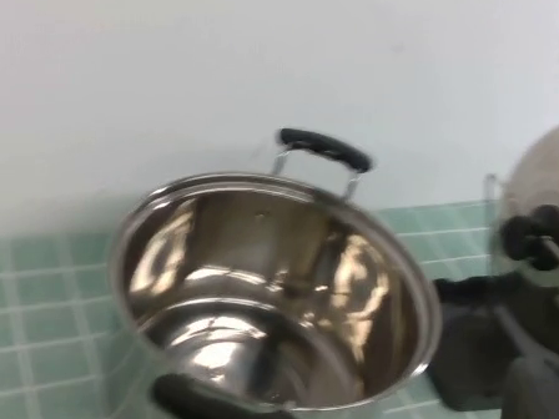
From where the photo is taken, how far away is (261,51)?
0.648 metres

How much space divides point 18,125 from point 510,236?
418mm

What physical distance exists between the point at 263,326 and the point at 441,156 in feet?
1.000

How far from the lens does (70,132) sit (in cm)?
63.5

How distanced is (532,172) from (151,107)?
12.96 inches

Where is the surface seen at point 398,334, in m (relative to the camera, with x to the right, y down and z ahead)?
(0.086, 0.091, 0.547)

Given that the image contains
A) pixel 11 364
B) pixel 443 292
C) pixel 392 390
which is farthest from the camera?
pixel 443 292

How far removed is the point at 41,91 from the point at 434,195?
45.2 centimetres

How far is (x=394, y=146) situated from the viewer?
782mm

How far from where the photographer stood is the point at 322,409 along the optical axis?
42.7 cm

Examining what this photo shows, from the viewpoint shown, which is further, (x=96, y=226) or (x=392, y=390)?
(x=96, y=226)

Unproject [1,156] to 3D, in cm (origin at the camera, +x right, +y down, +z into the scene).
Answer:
(-23.0, -4.4, 62.6)

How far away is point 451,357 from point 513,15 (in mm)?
325

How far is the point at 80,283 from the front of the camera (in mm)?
652

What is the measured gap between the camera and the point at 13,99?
598mm

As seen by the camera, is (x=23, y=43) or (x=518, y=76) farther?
(x=518, y=76)

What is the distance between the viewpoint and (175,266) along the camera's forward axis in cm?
60.6

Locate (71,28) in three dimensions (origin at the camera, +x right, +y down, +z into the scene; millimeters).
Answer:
(-158, -138, 577)

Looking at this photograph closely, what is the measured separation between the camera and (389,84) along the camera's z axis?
72.2cm

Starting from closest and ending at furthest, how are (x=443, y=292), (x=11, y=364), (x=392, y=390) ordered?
(x=392, y=390) < (x=11, y=364) < (x=443, y=292)

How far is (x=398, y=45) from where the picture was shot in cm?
69.5

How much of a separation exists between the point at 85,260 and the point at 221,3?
0.257m

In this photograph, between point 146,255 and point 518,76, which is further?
point 518,76
